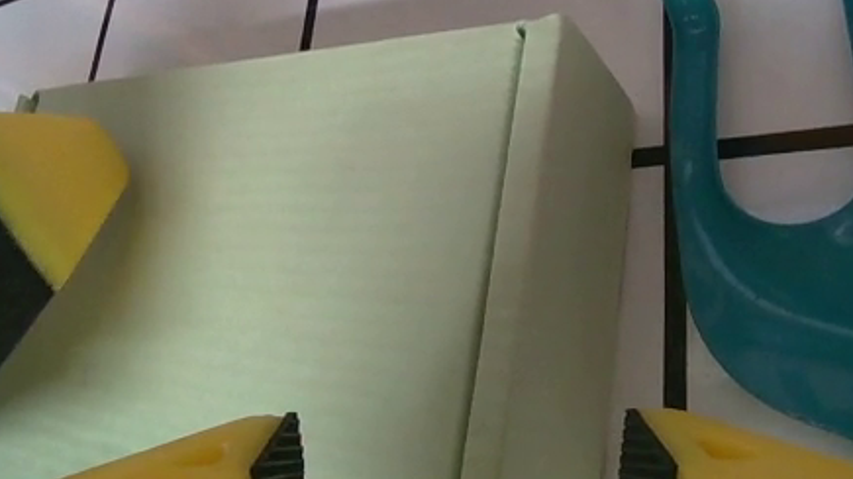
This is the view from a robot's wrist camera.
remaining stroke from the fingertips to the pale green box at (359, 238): 4 cm
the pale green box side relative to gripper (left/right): Left
